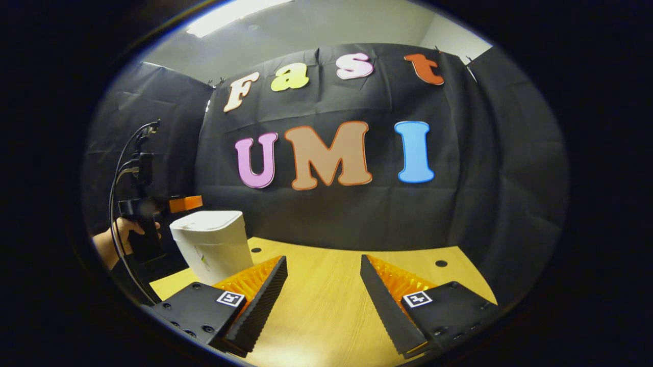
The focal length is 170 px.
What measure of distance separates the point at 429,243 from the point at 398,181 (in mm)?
357

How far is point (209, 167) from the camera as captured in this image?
0.879 m

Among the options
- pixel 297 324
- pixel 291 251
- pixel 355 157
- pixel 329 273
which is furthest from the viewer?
pixel 291 251

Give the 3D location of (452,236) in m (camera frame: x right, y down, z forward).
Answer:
(0.591, 0.193, 0.587)

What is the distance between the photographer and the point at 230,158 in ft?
2.670

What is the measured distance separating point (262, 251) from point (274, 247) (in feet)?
0.224

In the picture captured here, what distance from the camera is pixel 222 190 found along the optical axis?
0.874 meters

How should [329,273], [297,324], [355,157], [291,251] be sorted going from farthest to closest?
1. [291,251]
2. [355,157]
3. [329,273]
4. [297,324]

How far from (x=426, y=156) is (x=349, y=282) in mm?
600

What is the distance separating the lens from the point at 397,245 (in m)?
0.677

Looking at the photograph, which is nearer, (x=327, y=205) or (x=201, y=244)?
(x=201, y=244)

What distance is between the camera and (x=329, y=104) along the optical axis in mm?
622

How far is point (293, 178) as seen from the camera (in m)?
0.741

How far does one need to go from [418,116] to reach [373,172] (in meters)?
0.339

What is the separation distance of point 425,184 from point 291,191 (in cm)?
58.3

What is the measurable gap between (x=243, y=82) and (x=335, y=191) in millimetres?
970

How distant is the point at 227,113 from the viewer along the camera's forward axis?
30.63 inches

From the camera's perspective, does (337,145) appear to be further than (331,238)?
No

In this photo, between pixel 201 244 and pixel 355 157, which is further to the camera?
pixel 355 157

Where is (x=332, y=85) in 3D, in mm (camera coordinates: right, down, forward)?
(43, -598, 609)

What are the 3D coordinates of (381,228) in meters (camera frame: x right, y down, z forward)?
(0.248, 0.140, 0.680)

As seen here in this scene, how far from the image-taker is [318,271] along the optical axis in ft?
1.858

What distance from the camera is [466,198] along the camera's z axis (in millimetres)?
530
